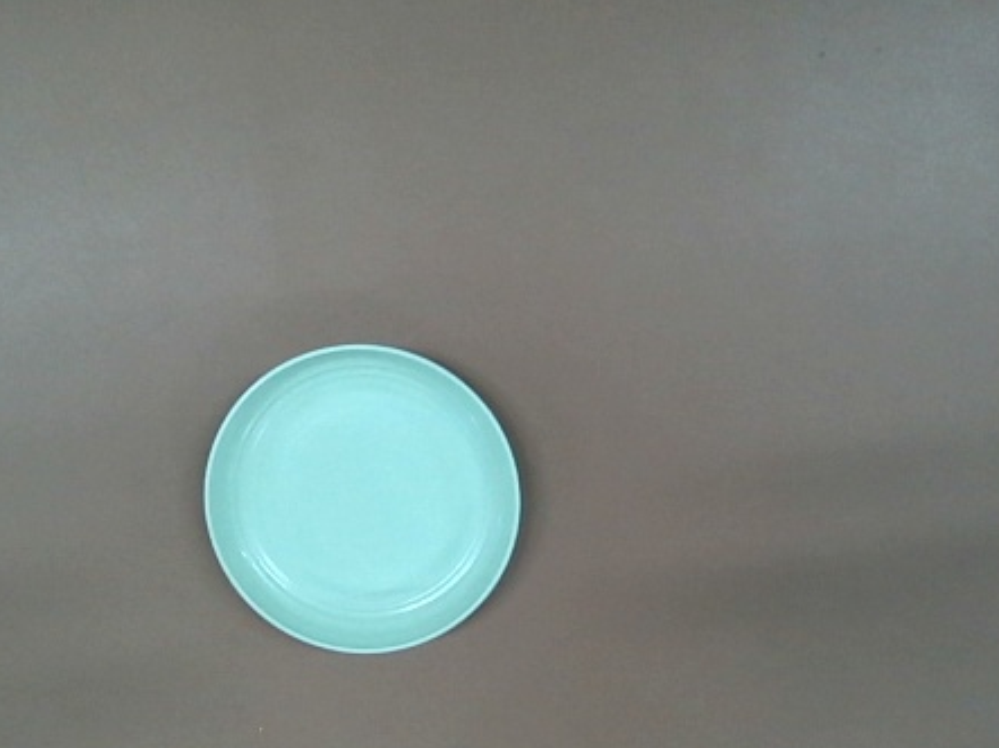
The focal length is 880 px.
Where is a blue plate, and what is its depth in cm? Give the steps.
Pixel: (364, 490)
Opposite edges: (206, 499), (519, 499)
Size in the image = 519 - 206 = 313 px
Physical size ~ 19.9 cm
Depth = focal length * physical size / size in the image = 880 * 19.9 / 313 = 55.9 cm
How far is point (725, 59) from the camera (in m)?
0.520
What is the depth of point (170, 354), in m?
0.561
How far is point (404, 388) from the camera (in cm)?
55.0
